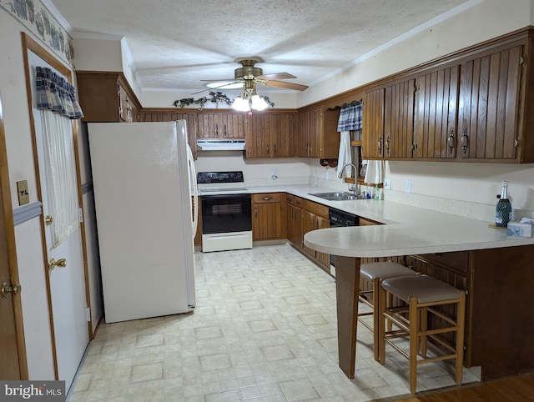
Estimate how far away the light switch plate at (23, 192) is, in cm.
178.1
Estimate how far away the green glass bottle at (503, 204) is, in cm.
248.8
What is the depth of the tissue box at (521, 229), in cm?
228.7
